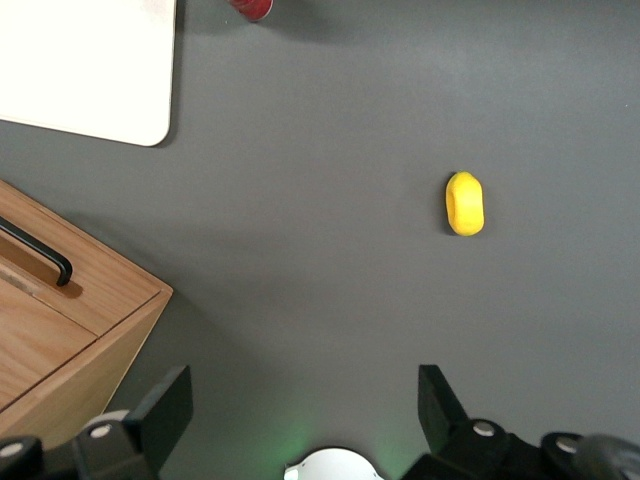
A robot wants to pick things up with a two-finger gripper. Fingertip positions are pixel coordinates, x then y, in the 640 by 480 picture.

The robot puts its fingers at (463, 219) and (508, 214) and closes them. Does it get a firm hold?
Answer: No

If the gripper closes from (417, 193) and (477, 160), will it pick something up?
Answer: No

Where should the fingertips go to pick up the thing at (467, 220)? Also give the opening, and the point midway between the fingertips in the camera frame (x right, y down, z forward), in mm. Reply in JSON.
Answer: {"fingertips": [[438, 205], [484, 199]], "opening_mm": 59, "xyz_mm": [182, -50, 511]}

